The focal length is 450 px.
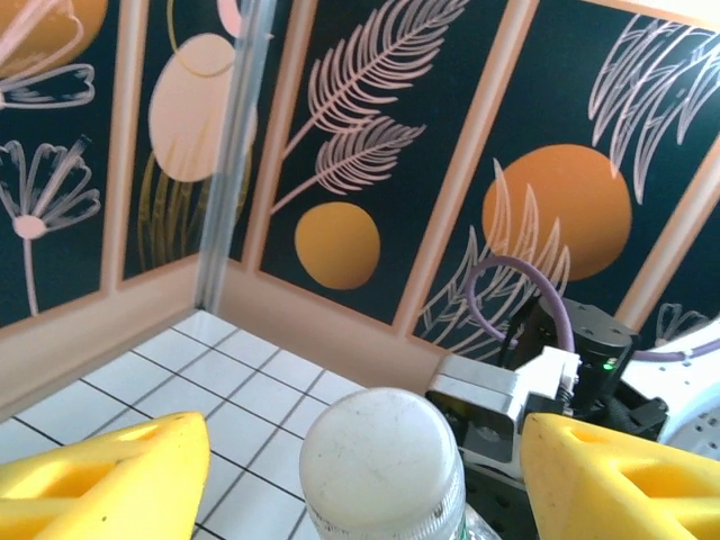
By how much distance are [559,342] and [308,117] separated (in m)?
0.689

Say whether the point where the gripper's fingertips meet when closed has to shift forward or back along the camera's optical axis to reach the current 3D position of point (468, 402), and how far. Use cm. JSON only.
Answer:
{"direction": "forward", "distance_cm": 9.9}

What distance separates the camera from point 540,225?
74.5 cm

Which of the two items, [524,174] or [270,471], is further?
[524,174]

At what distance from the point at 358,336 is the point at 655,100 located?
0.640m

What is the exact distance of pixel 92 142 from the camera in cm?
59.0

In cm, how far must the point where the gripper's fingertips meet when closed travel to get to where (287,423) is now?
67.2

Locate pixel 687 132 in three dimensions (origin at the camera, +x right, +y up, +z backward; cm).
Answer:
(48.2, 20.5, -64.3)

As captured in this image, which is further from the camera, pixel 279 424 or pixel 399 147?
pixel 399 147

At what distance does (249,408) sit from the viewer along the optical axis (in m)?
0.725

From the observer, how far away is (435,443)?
0.459 ft

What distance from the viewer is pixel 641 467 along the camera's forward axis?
7.0 centimetres

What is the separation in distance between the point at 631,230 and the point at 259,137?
2.216 ft

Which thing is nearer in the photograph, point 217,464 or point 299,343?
point 217,464

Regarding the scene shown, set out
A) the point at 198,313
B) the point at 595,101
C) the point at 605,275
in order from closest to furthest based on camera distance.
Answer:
the point at 595,101, the point at 605,275, the point at 198,313

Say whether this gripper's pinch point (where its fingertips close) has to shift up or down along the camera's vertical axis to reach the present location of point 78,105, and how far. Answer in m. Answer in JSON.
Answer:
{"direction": "up", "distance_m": 0.243}

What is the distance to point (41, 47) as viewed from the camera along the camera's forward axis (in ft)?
1.588

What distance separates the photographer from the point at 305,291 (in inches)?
36.52

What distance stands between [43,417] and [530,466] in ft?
2.312

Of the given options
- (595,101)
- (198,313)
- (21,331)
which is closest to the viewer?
(21,331)

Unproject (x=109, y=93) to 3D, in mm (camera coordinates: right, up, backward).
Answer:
(-329, 237, -585)

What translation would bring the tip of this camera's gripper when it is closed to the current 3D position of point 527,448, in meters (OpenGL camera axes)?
(0.034, -0.002, 0.002)

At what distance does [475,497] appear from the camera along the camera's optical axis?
21.9 centimetres

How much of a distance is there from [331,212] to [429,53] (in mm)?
324

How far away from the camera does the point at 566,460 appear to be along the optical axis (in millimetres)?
74

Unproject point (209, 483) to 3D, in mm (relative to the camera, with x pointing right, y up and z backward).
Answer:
(-195, -278, -583)

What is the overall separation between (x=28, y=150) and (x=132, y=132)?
154 mm
